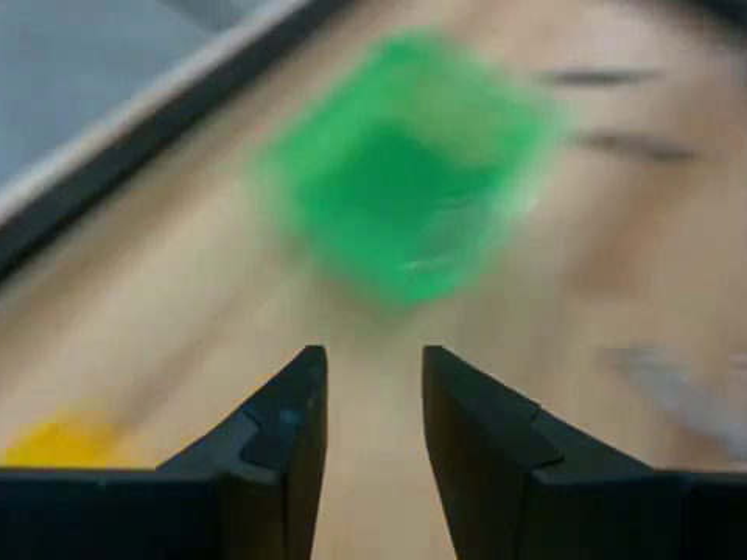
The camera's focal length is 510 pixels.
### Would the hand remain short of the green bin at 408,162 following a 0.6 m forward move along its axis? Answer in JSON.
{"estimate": false}

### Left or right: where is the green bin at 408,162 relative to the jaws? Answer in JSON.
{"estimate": "right"}

